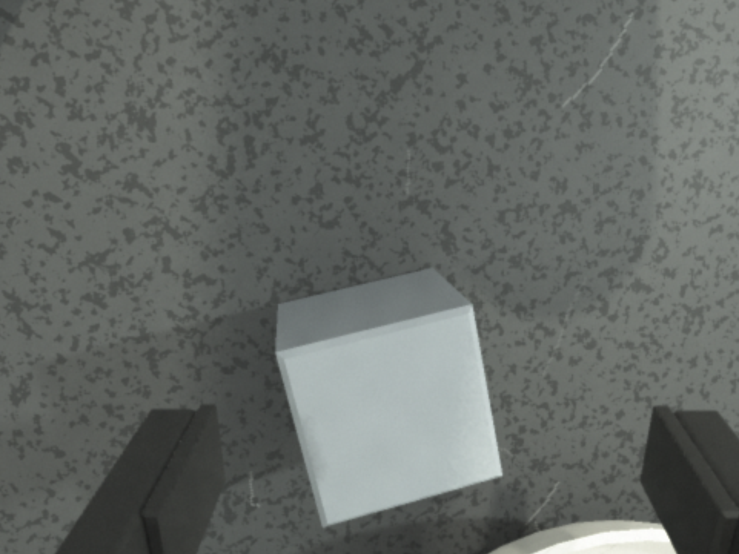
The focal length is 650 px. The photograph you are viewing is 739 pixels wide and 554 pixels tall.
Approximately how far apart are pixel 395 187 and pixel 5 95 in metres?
0.088

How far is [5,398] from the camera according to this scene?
0.162 meters

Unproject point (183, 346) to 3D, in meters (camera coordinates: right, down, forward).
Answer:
(-0.046, 0.017, 0.164)

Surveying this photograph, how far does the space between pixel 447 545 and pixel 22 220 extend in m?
0.140

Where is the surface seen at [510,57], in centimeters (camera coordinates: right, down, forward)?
(3.5, -5.4, 15.8)

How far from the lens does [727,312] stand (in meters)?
0.181

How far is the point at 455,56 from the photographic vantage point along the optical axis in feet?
0.515

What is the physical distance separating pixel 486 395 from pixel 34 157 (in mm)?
113

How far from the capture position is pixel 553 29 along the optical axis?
158 millimetres

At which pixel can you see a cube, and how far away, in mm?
(386,393), 130 mm

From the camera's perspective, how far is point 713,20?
0.533ft

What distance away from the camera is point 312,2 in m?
0.151

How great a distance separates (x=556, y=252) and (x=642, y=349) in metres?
0.040

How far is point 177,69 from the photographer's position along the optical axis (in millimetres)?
150

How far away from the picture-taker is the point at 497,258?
0.554 ft
